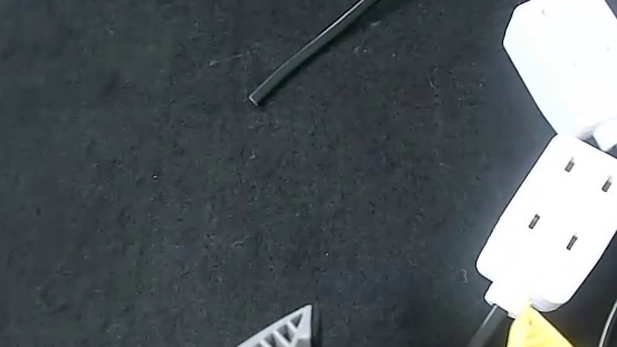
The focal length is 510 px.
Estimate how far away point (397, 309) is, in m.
0.170
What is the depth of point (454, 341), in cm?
16.4
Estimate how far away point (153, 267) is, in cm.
18.5
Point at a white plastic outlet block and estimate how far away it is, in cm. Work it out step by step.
Location: (553, 230)
Opposite edges: (506, 310), (602, 152)
Apparent size = sqrt((602 - 506)^2 + (310 - 152)^2) = 185 px
Actual size ≈ 5.7 cm
Distance from the camera = focal length * actual size / apparent size = 510 * 5.7 / 185 = 15.7 cm
